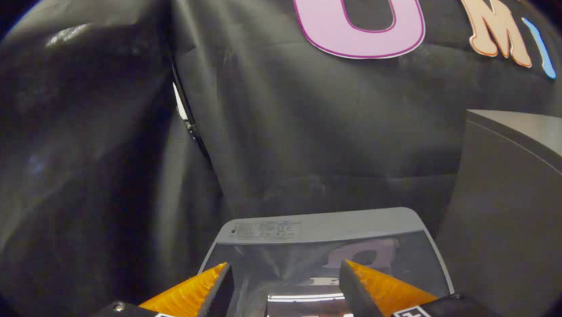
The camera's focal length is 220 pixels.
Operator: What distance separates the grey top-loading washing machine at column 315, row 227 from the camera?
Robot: Along the camera's viewing axis, the grey top-loading washing machine at column 315, row 227 is 30.6 cm out.
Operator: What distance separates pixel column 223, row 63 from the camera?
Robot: Along the camera's viewing axis, pixel column 223, row 63 is 34.4 cm out.
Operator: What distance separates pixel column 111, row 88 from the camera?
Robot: Along the camera's viewing axis, pixel column 111, row 88 is 23.7 cm out.
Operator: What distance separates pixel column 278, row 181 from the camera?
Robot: Along the camera's viewing axis, pixel column 278, row 181 is 44.5 cm out.
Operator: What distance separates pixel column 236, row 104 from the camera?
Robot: Along the camera's viewing axis, pixel column 236, row 104 is 37.5 cm out.
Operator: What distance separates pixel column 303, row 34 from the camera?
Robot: Along the camera's viewing axis, pixel column 303, row 34 is 32.8 cm out.
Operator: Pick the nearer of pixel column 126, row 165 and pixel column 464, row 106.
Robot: From the camera's viewpoint, the closer of pixel column 126, row 165 and pixel column 464, row 106 is pixel column 126, row 165.
